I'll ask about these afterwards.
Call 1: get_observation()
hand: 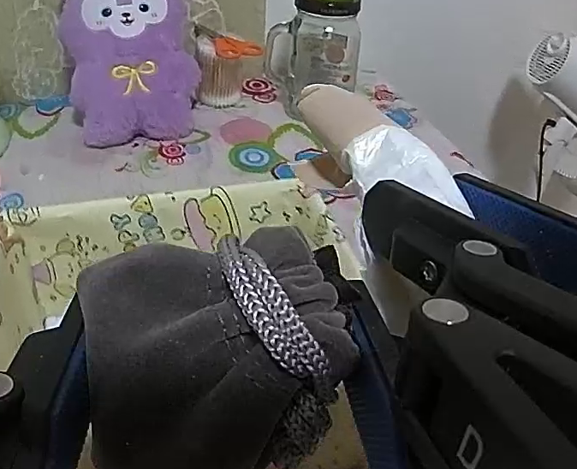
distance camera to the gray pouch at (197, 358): 9 centimeters
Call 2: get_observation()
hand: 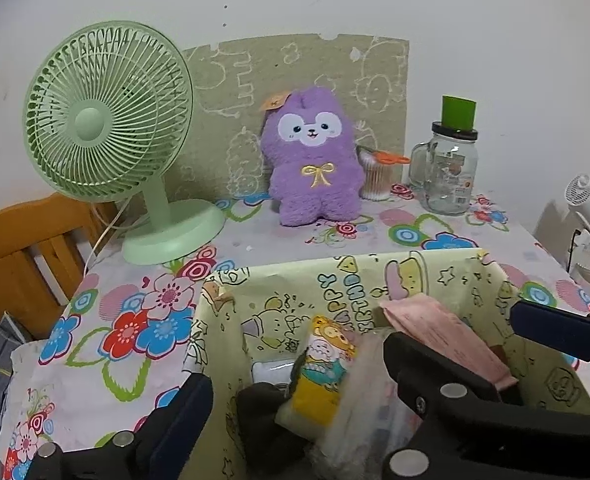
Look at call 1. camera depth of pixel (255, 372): 9 centimeters
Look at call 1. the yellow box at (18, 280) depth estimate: 28 centimeters
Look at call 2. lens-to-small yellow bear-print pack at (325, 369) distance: 14 centimeters
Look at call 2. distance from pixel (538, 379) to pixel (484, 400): 11 centimeters
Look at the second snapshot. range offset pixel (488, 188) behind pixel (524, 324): 46 centimeters
